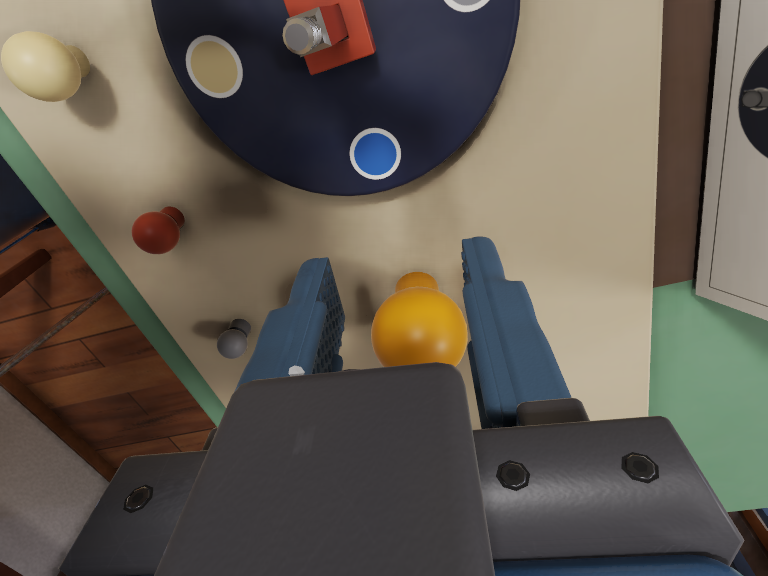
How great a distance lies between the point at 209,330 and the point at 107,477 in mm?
1919

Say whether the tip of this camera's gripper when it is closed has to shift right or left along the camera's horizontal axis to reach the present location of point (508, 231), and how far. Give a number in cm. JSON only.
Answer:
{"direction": "right", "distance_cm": 6.2}

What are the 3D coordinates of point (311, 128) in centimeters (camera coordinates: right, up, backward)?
(-3.2, 7.1, -19.1)

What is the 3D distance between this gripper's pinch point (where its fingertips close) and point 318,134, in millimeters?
82

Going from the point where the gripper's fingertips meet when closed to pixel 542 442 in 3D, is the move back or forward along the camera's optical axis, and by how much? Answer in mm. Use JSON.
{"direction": "back", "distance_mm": 91}

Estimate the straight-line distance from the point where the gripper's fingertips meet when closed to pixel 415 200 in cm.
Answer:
8.2

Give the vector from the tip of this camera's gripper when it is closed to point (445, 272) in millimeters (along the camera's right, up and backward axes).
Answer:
(30, 6, -93)

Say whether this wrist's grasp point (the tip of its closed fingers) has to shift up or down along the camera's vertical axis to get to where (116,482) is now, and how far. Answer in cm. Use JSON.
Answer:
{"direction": "down", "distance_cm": 3.7}

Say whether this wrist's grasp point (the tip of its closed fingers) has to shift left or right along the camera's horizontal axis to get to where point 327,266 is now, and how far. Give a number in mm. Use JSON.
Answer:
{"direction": "left", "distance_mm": 25}

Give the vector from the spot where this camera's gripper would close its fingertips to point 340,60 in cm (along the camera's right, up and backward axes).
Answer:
(-2.2, 8.3, -0.5)

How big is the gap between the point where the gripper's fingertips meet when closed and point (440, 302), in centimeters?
5.6

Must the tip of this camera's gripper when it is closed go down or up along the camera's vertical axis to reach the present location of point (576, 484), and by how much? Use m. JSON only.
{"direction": "down", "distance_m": 0.031}

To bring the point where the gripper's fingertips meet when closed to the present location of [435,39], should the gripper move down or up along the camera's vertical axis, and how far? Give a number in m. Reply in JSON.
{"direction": "up", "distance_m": 0.095}

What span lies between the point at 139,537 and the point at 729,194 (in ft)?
0.877

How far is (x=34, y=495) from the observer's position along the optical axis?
4.845ft

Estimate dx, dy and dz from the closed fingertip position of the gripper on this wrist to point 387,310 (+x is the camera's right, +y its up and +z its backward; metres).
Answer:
(-0.004, -0.014, -0.053)

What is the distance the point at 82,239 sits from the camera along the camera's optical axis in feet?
0.846

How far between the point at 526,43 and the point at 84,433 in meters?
2.025

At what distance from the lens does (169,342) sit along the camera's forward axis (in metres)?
0.302

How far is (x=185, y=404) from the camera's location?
1546 mm
